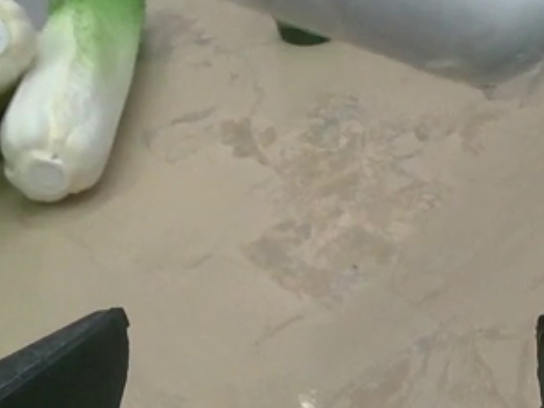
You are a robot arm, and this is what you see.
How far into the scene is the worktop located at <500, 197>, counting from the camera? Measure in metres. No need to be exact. That's 0.47 metres.
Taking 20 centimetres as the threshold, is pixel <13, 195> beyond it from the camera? yes
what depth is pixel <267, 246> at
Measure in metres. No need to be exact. It's about 0.46 metres away.
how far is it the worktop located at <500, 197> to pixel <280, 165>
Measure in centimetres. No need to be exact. I'd say 16 centimetres.
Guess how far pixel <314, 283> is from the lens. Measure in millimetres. Its depth is about 426 millimetres.
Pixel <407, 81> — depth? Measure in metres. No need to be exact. Around 0.61 metres.
